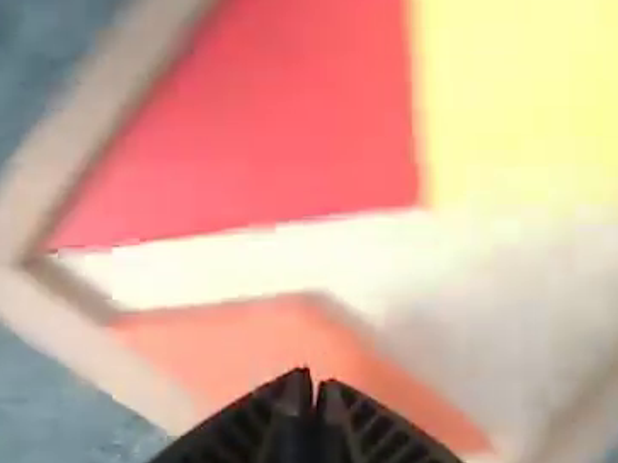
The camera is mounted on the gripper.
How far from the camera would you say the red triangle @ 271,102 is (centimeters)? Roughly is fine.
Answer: 14 centimeters
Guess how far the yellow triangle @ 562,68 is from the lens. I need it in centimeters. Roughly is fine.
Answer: 13 centimeters
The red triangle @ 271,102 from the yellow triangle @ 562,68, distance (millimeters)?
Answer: 51 millimeters
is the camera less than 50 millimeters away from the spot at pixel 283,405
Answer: Nope
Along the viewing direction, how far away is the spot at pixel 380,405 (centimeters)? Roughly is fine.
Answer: 12 centimeters
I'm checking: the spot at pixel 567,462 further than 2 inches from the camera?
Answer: Yep
